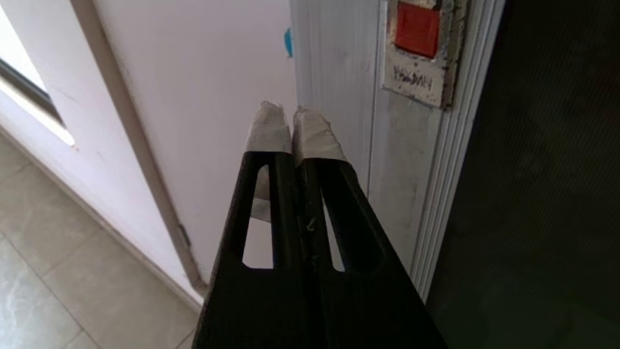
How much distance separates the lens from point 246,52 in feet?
1.823

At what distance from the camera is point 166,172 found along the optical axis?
39.01 inches

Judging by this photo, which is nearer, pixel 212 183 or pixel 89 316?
pixel 212 183

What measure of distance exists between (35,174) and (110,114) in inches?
55.05

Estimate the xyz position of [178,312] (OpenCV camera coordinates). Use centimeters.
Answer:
(-43.7, 45.2, 156.0)

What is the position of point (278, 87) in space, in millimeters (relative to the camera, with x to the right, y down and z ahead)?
(-39, -103, 560)

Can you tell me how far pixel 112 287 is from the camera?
1635 mm

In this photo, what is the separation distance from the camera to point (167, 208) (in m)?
1.123

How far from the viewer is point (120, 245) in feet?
5.700

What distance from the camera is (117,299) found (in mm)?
1605

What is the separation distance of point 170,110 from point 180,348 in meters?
0.963

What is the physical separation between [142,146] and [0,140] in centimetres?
170.4

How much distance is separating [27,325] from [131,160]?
99.0 cm

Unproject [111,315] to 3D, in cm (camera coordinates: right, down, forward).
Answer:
(-67.4, 47.6, 157.3)

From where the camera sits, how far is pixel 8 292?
1663mm

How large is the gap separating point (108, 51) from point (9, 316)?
1.294 meters

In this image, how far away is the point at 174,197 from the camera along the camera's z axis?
1074 mm

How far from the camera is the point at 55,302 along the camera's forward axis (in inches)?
63.69

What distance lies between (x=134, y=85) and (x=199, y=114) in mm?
188
